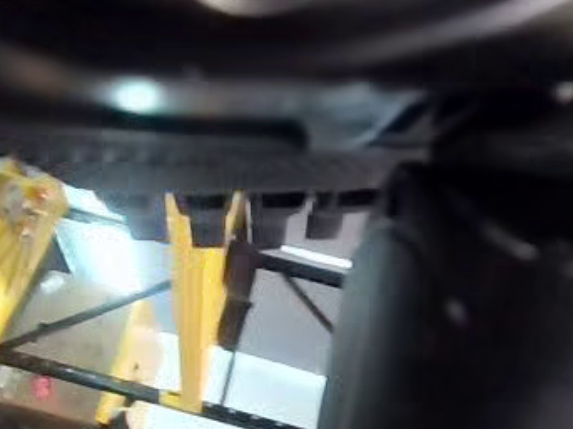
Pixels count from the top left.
how far away is the spot at 553,316 from the camera in this shot
Roughly 42 millimeters
Quick check: how far is the spot at 553,316 from the spot at 356,9?
Roughly 30 millimeters
Say the depth of the spot at 411,321.
Roughly 49 millimeters
How far away does the spot at 181,137 sit from the point where this was shot?
Roughly 53 millimeters
Now find how far the spot at 398,358 is from the spot at 284,162.
Roughly 27 millimeters
